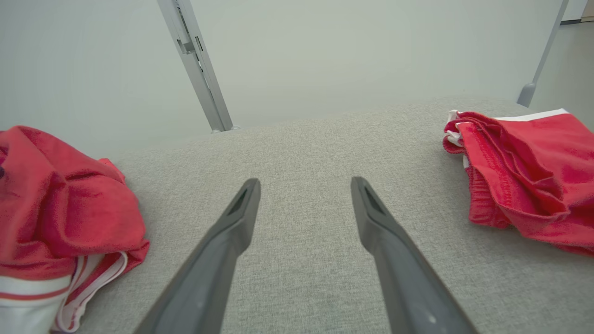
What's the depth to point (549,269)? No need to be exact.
about 6 inches
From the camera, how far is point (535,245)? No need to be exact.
about 7 inches
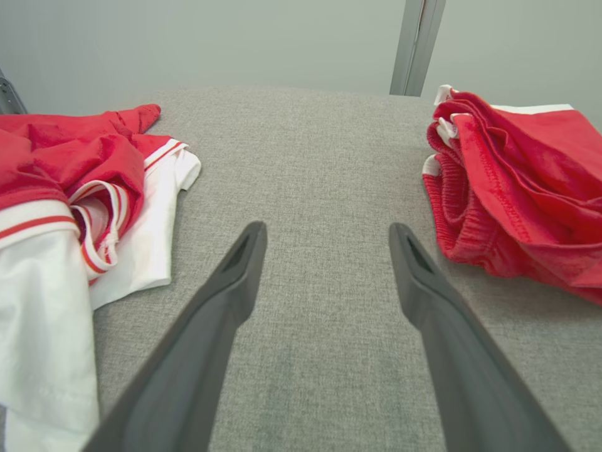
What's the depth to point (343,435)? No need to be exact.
about 5 inches
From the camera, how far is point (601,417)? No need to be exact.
about 5 inches
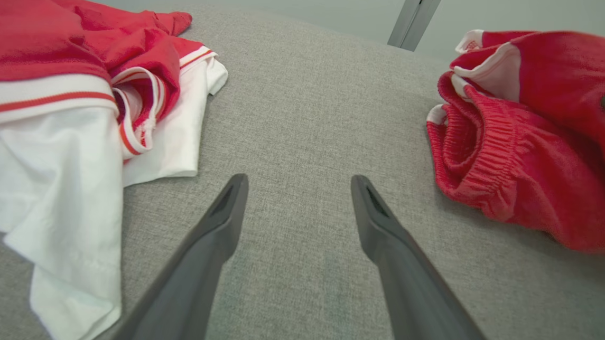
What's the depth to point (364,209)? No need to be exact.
about 3 inches
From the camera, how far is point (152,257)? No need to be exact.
about 5 inches
